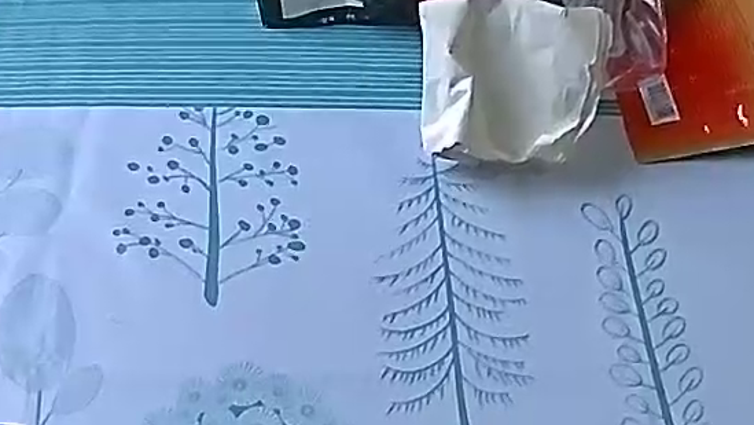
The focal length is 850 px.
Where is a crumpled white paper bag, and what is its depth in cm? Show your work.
Pixel: (504, 80)
Edge pixels: (422, 77), (599, 77)
Apparent size = 599 − 422 = 177 px
Real size ≈ 7.8 cm
Depth = focal length × real size ÷ apparent size = 850 × 7.8 ÷ 177 = 37.5 cm
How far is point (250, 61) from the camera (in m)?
0.423
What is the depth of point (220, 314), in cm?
34.1
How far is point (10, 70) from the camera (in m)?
0.408
